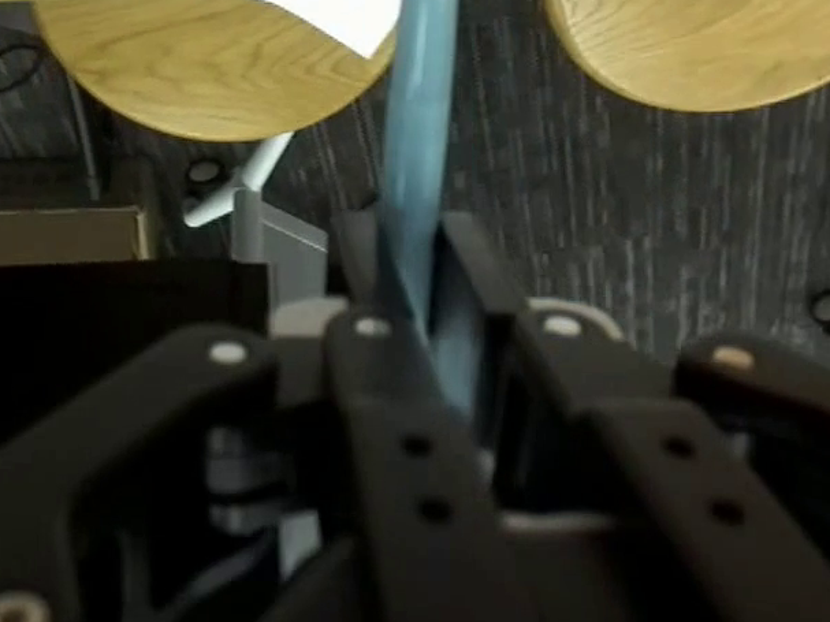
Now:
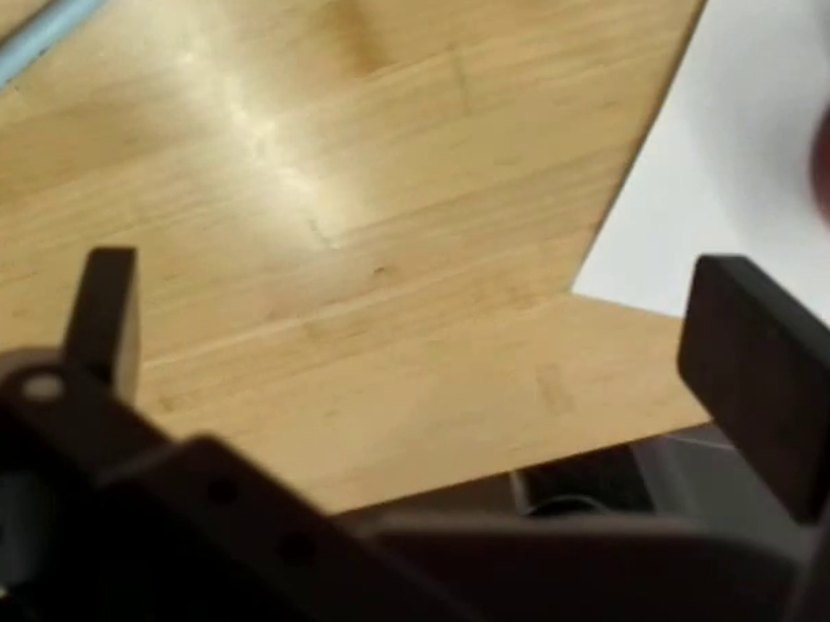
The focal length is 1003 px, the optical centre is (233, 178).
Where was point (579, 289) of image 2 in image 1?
out of view
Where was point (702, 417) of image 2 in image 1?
out of view
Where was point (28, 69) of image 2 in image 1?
out of view
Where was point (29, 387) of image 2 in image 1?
on the gripper
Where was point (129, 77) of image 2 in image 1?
out of view
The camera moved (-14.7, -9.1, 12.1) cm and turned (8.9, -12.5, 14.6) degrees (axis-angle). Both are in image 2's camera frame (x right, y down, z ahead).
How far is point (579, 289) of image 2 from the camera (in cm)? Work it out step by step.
In image 1: out of view, so can't triangulate
Depth ~ 33.1 cm
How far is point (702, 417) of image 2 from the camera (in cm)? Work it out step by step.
In image 1: out of view, so can't triangulate
Depth ~ 35.6 cm
